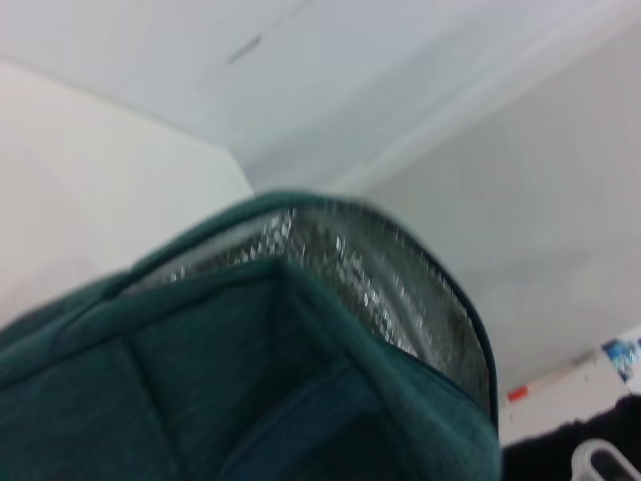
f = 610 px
Work out whether point (405, 57) or point (220, 43) is the more distant one. -> point (405, 57)
Please tell me the depth of point (406, 107) as seen from the camera. -> 1.08 m
What's the camera's distance to point (466, 44)? -> 0.92 m
Which is closer to the camera if you compare point (456, 108) and point (310, 76)? -> point (310, 76)
Let me know the depth of point (563, 335). -> 1.42 m
